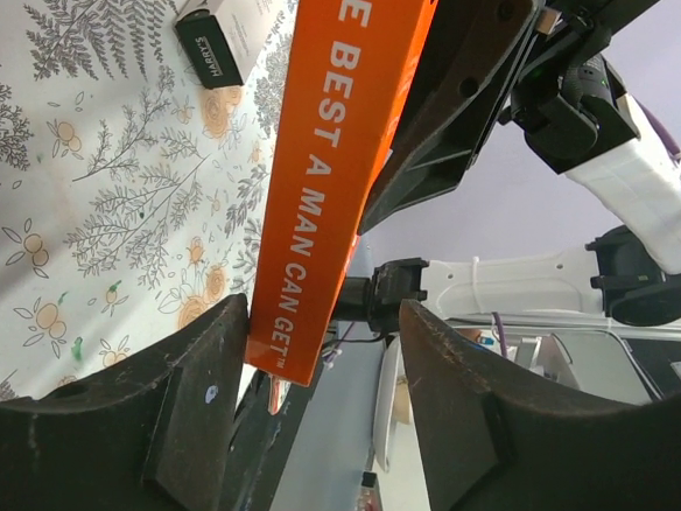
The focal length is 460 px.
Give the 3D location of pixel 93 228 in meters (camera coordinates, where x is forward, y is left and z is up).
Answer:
(0.249, 0.137, 0.015)

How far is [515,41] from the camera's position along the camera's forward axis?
196 mm

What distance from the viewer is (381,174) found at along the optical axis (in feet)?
0.675

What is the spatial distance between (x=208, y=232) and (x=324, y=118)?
26.5cm

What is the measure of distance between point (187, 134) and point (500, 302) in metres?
0.389

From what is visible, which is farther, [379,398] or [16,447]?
[379,398]

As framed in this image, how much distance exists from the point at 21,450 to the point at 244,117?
40.4 cm

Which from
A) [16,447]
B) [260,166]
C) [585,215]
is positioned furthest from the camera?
[585,215]

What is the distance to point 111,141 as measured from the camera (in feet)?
0.856

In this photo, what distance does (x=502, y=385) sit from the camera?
7.9 cm

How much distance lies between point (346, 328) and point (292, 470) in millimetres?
246

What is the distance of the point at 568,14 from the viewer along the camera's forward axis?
0.857 ft

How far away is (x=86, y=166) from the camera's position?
24.4 cm

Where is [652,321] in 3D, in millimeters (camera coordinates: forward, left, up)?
(474, -320, -68)

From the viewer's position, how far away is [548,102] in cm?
29.0

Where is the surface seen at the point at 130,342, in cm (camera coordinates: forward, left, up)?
(27.6, 12.9, -5.3)

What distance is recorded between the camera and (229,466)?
394mm

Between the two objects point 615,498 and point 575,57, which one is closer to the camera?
point 615,498

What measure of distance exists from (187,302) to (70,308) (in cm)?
10.3

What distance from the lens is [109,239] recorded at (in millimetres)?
260

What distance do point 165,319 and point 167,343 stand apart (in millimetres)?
226

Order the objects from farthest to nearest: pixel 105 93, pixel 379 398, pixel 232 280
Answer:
pixel 379 398
pixel 232 280
pixel 105 93

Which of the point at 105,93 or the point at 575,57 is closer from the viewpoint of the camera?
the point at 105,93
